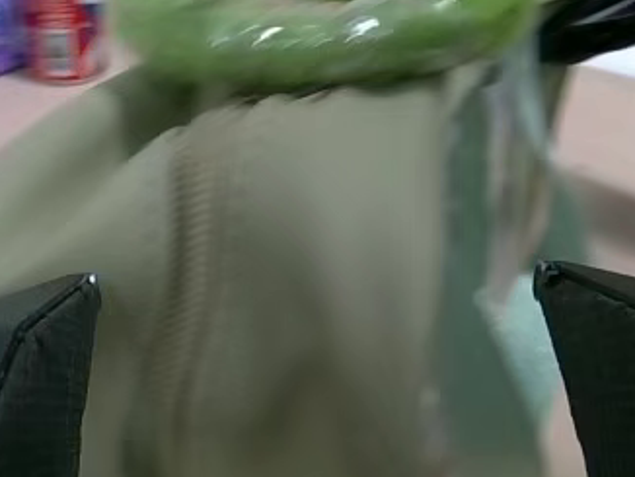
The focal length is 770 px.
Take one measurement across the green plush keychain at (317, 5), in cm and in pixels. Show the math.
Real size ~ 7.5 cm
Edge pixels: (113, 5), (534, 5)
Size in pixels = 534 - 113 = 421 px
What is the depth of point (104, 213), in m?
0.11
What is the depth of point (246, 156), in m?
0.11
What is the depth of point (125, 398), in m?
0.12
